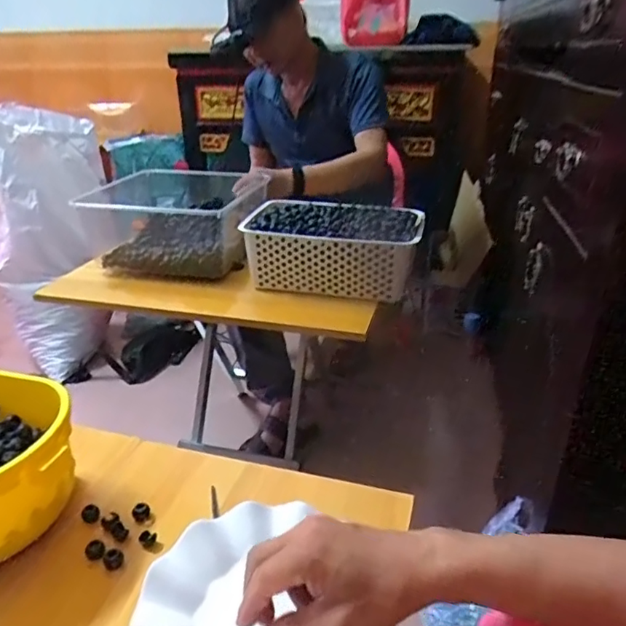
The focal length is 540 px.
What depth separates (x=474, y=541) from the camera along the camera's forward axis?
37.6 centimetres

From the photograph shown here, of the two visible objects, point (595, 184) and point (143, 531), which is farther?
point (595, 184)

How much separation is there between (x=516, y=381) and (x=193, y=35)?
2.28 metres

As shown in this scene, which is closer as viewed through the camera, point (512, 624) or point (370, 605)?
point (370, 605)

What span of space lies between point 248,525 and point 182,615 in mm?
87

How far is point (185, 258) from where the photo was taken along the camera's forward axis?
1005mm

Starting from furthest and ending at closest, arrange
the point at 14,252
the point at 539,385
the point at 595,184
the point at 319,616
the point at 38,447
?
1. the point at 14,252
2. the point at 539,385
3. the point at 595,184
4. the point at 38,447
5. the point at 319,616

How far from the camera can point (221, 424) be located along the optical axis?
1475 millimetres

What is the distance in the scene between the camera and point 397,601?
0.35m

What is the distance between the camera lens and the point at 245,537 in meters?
0.47

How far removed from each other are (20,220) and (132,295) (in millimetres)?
745

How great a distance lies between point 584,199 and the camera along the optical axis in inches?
29.93

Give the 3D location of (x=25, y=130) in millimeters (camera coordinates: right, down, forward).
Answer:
(-773, -491, 1466)

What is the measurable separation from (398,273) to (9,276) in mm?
1285

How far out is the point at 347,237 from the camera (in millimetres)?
897

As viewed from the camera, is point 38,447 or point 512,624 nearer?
point 512,624

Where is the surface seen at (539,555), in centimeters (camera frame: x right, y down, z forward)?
(15.5, 16.6, 37.4)

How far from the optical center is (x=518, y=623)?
1.279ft

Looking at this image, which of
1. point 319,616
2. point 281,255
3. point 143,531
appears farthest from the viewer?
point 281,255

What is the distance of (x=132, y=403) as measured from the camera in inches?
66.82

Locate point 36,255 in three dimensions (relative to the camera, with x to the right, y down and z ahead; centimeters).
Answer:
(-82.9, -17.1, 163.0)

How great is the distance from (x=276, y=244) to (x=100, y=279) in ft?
1.21

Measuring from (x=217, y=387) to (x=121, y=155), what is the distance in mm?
939
